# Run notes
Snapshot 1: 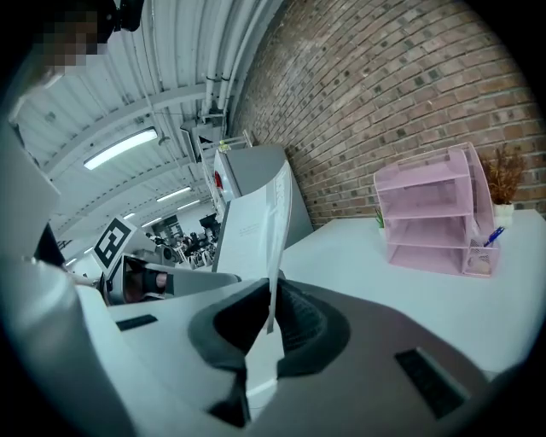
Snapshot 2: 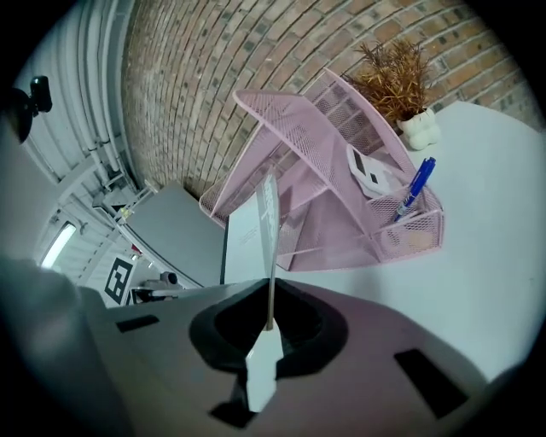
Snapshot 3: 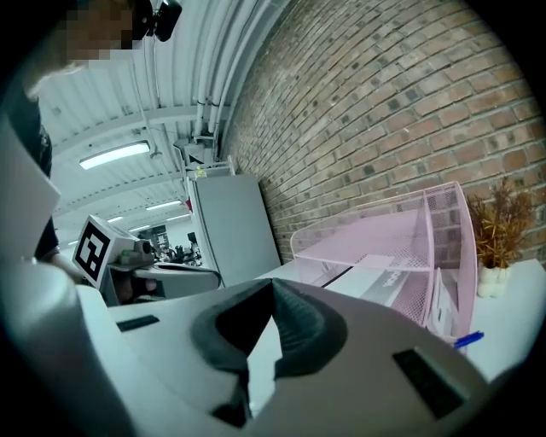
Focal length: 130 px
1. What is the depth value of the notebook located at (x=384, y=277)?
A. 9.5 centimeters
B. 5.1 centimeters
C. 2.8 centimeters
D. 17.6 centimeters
D
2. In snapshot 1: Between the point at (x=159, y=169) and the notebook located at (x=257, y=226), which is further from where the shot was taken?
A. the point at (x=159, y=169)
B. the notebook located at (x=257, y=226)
A
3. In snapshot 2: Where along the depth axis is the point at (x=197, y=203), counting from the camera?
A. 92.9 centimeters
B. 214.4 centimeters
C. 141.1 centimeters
A
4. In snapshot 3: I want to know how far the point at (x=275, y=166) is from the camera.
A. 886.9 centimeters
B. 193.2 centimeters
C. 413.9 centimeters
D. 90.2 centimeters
D
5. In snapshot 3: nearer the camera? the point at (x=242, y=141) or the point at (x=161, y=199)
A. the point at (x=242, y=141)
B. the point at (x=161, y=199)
A
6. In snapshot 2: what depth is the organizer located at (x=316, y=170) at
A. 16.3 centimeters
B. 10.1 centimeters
B
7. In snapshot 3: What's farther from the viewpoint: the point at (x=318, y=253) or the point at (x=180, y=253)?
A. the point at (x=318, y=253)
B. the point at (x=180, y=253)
B
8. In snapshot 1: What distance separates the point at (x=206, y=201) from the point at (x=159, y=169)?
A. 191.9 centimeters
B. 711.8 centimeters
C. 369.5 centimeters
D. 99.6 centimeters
A
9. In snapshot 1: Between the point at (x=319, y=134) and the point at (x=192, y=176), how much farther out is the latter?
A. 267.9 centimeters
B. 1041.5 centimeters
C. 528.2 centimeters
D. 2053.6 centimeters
A
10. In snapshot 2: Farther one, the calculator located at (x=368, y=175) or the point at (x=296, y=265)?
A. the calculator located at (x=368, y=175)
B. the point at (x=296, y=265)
B
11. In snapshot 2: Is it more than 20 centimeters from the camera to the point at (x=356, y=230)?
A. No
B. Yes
A
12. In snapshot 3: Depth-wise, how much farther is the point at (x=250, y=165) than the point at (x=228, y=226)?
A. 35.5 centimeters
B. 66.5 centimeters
A
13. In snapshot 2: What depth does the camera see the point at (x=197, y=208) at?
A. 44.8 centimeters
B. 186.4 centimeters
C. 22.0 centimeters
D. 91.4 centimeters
D
